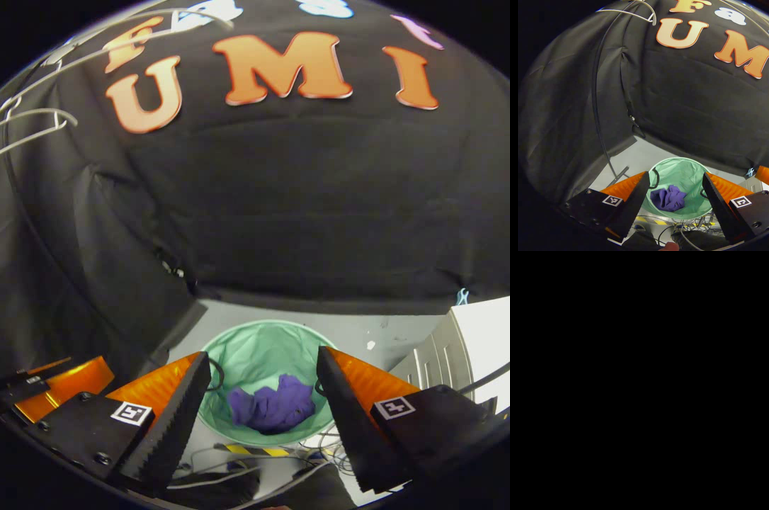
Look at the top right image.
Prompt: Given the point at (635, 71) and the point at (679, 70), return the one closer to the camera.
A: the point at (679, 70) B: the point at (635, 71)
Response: A

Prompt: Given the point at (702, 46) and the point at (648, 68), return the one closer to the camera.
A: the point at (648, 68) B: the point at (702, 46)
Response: B

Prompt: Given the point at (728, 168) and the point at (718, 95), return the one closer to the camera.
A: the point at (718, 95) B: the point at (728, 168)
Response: A

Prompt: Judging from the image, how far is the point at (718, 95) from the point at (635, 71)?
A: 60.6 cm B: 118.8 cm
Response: A

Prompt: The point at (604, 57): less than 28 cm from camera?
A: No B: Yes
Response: A

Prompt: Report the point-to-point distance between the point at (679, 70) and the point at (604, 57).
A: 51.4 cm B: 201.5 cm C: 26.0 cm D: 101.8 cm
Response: A

